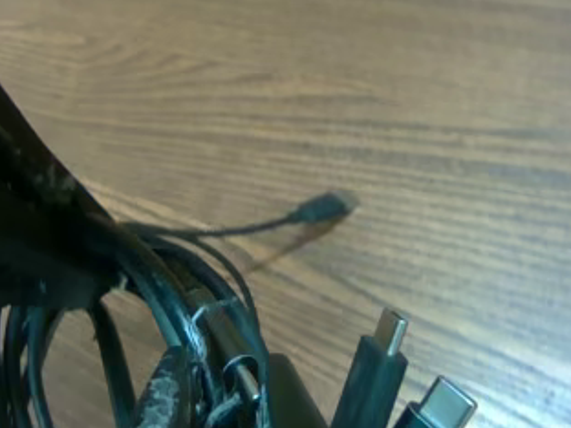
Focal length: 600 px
In terms of distance to the camera, which is greater: the surface at 445,134 or the surface at 17,315? -> The surface at 445,134.
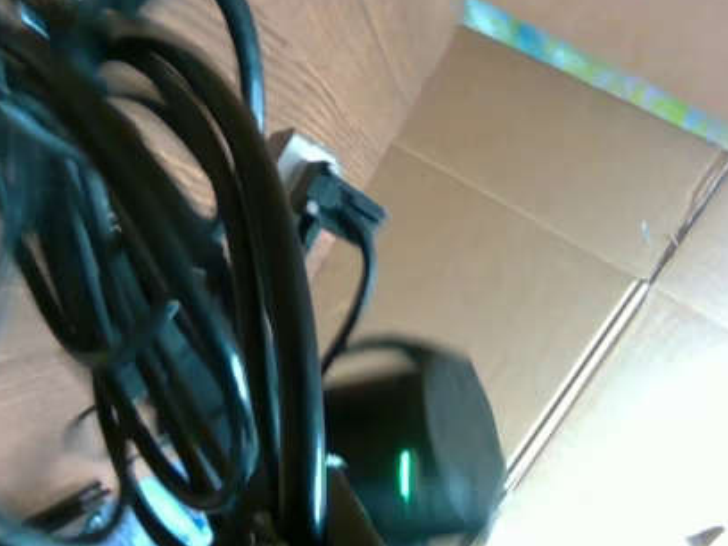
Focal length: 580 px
In terms of distance to the camera, which is greater: the surface at 541,15 or the surface at 425,165? -> The surface at 425,165.
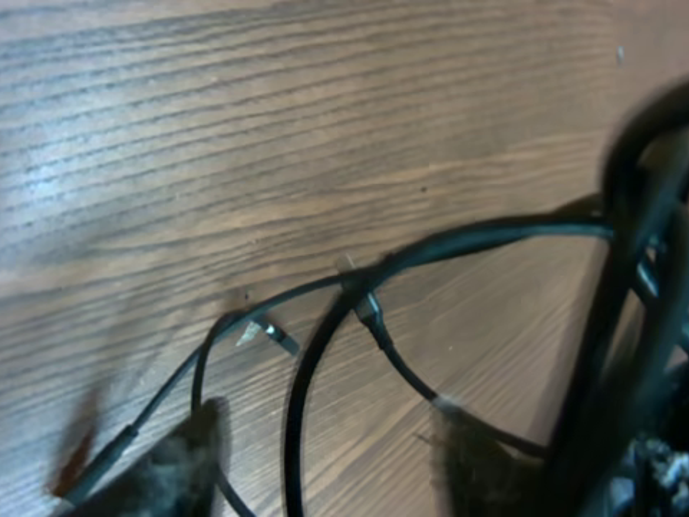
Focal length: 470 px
In terms of distance to the camera, which is greater: the surface at 389,342 or the surface at 280,98? -> The surface at 389,342.
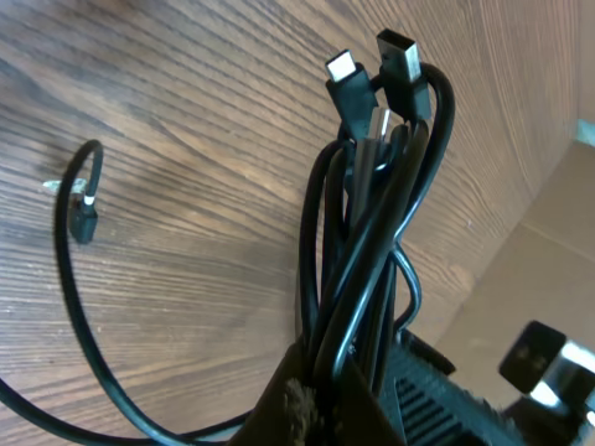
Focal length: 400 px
In terms of distance to the camera, which is greater: the surface at 73,379 or the surface at 448,395? -> The surface at 73,379.
